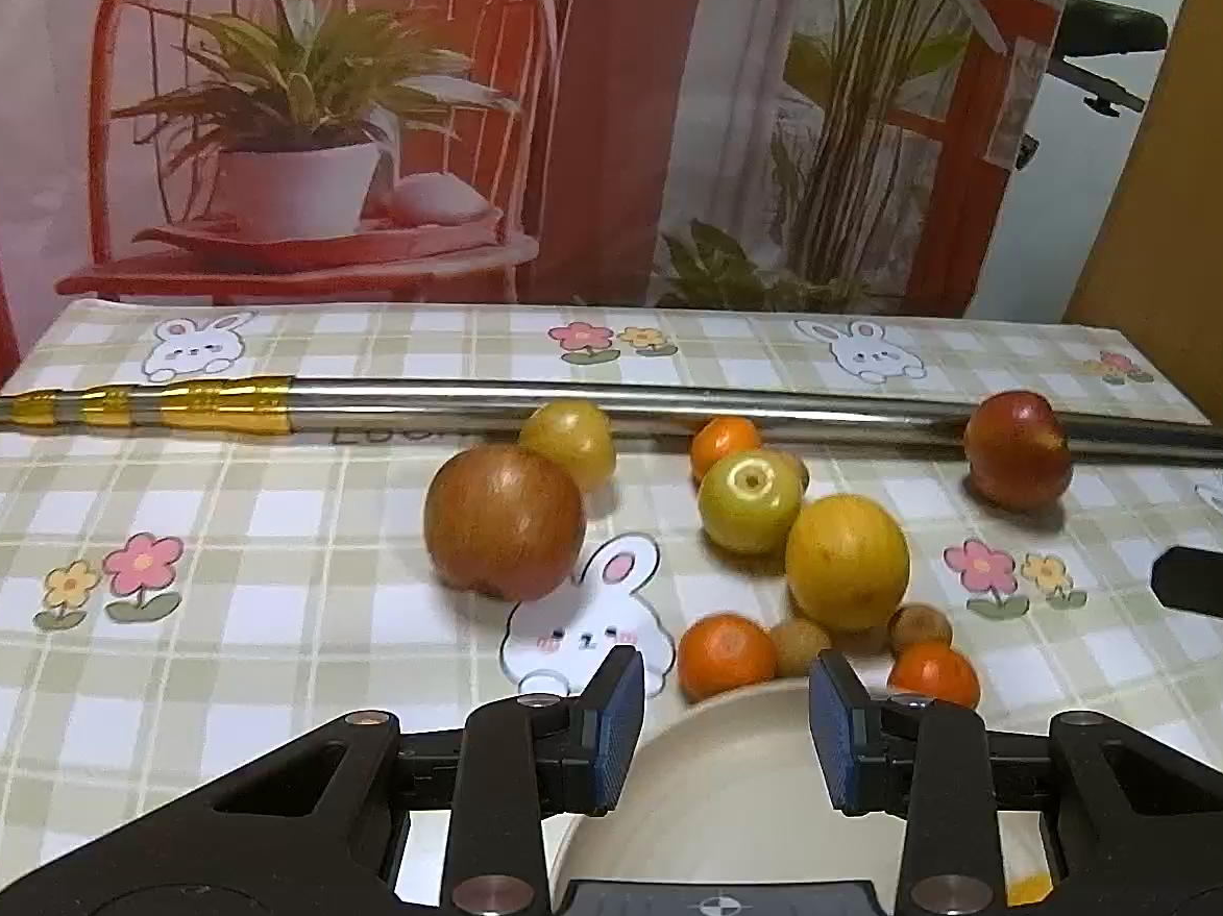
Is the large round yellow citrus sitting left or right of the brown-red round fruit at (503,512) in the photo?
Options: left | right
right
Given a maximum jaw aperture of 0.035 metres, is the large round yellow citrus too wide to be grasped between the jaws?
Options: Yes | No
Yes
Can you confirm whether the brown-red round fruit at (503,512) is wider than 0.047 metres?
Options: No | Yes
Yes
